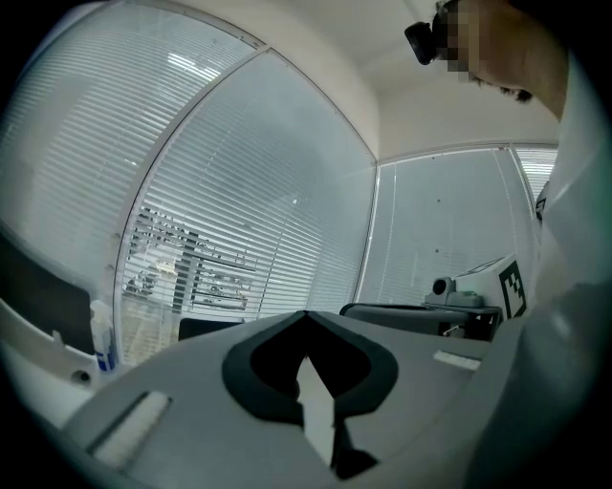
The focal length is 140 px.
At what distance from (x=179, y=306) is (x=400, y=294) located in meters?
1.066

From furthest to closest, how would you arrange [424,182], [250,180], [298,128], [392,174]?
[392,174], [424,182], [298,128], [250,180]

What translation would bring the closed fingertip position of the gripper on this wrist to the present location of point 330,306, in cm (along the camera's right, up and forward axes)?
(12.9, -31.4, 68.4)

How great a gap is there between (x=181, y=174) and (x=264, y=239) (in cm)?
34.1

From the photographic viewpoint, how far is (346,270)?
0.872 meters

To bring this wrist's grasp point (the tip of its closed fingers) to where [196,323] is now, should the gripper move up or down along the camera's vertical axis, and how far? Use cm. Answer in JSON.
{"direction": "down", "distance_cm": 18.9}

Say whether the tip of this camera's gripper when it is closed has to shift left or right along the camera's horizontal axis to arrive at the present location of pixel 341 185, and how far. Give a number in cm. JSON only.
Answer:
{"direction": "right", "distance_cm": 19.5}

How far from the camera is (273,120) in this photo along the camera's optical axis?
1.586 feet

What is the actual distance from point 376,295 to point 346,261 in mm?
330

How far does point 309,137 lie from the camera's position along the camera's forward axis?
1.996 ft

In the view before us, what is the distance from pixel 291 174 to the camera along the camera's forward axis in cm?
56.4

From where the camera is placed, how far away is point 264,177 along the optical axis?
1.608 ft

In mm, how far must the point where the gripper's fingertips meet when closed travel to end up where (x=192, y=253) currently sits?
427

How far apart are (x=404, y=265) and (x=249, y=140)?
103.8 centimetres

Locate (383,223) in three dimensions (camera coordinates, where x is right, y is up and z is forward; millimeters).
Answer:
(565, 141, 981)

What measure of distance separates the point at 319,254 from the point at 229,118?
680 mm

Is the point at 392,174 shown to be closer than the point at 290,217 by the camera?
No

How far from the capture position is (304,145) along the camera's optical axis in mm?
595

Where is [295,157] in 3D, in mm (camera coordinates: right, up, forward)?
(-51, 372, 569)

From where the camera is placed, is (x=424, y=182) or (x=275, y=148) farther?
(x=424, y=182)

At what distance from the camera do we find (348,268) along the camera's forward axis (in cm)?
88.8

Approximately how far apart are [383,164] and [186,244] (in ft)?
4.726

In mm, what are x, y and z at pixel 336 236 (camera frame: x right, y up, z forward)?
(161, 37, 779)

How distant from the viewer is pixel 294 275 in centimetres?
60.8

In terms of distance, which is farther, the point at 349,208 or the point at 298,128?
the point at 349,208

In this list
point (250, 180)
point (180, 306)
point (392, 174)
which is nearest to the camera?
point (180, 306)

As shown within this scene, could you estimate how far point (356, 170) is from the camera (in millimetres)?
887
